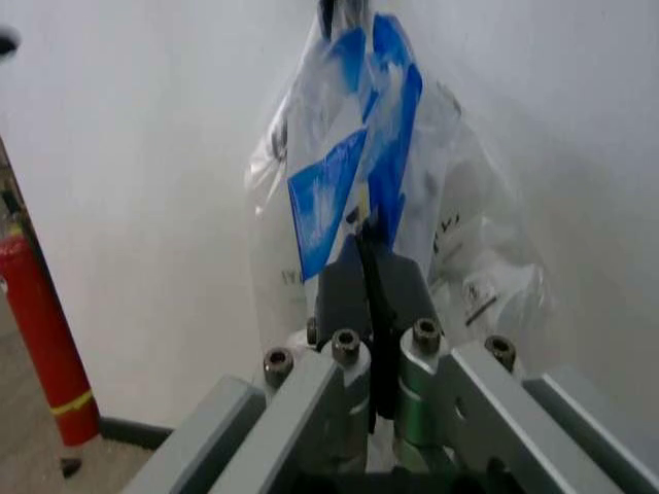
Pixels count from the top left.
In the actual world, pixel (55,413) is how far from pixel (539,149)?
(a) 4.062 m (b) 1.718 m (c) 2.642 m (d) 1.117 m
(d)
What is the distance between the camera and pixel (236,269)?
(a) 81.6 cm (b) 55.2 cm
(b)
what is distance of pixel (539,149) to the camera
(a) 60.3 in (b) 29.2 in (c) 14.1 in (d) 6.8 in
(c)
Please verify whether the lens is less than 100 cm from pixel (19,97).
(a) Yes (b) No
(a)
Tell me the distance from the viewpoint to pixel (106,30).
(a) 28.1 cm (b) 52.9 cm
(b)
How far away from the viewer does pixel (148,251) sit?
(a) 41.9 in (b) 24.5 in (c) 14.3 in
(b)
